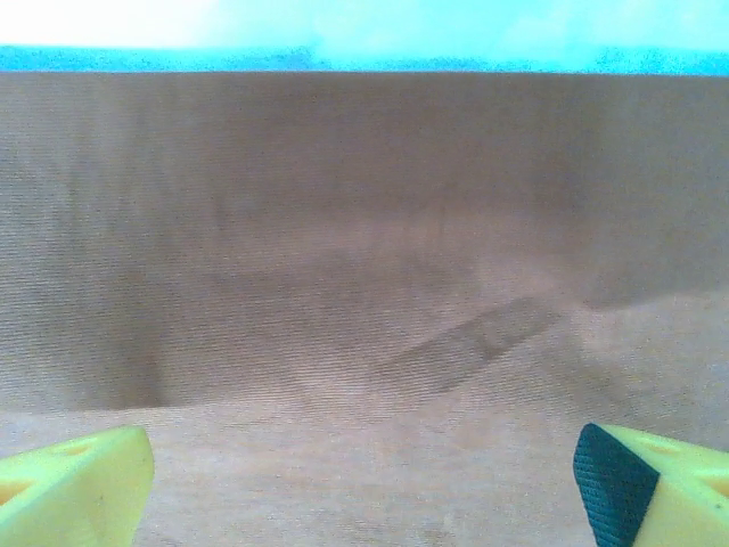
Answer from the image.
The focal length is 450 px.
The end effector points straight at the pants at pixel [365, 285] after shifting 0.0 cm left and 1.5 cm up.
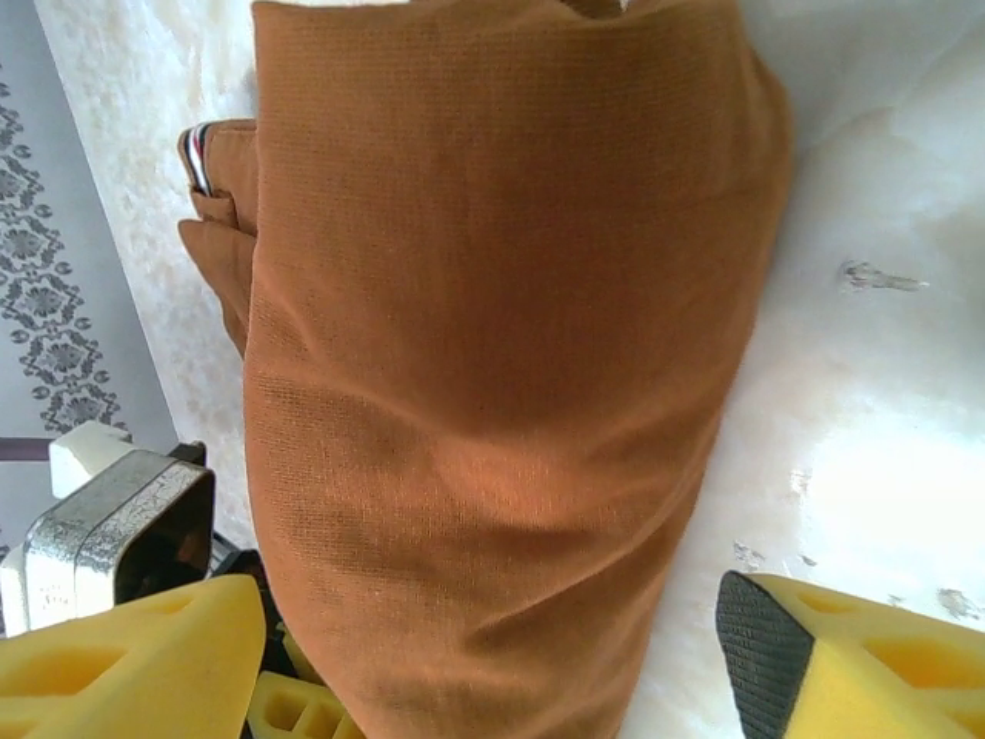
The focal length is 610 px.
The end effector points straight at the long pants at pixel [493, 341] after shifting 0.0 cm left and 3.6 cm up.
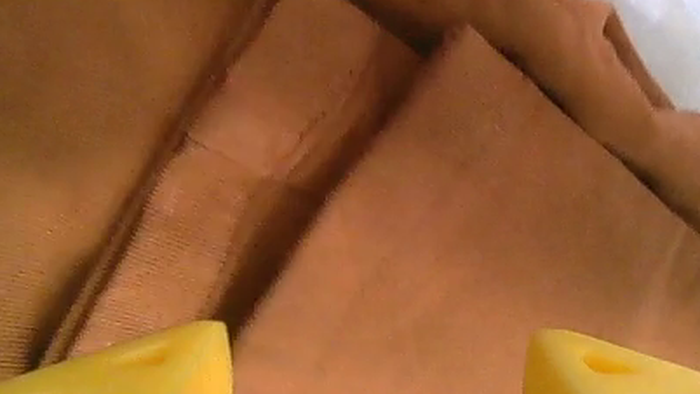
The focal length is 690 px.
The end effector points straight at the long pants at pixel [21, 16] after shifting 6.0 cm left and 3.6 cm up.
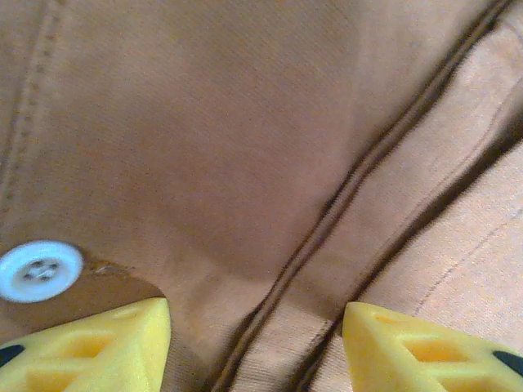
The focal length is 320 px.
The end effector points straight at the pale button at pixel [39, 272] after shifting 5.1 cm left and 2.4 cm up.
